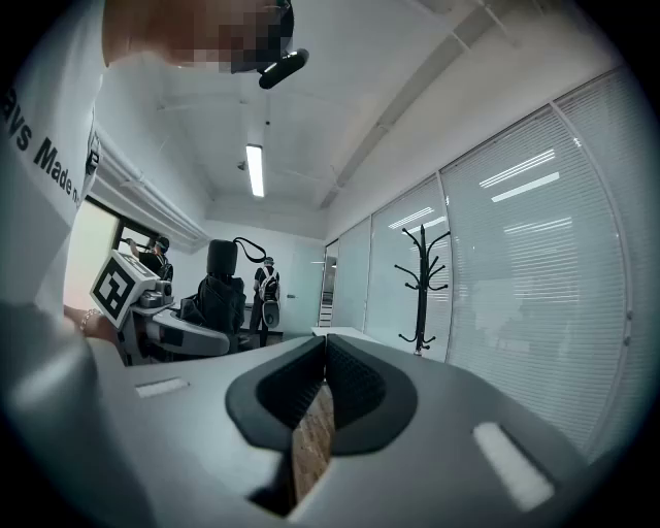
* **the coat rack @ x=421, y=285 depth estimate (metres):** 1.00
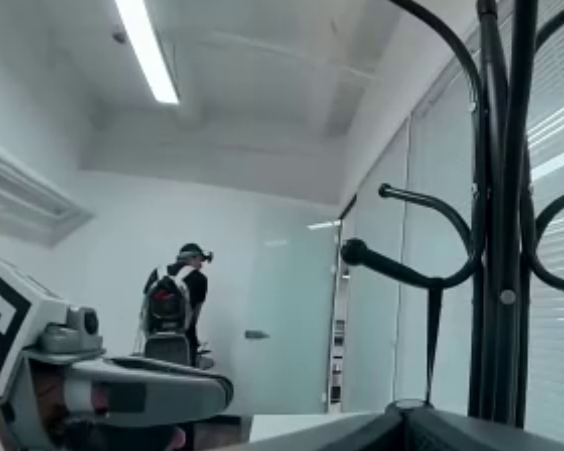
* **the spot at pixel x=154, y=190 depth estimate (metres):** 4.14
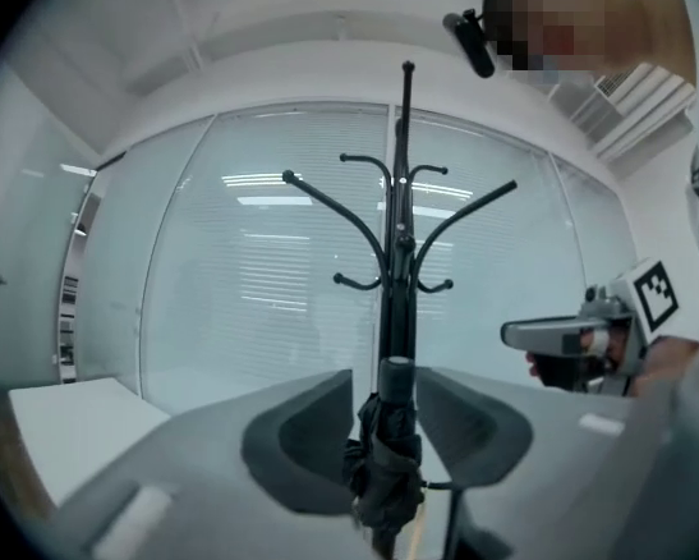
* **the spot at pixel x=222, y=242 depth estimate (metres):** 0.82
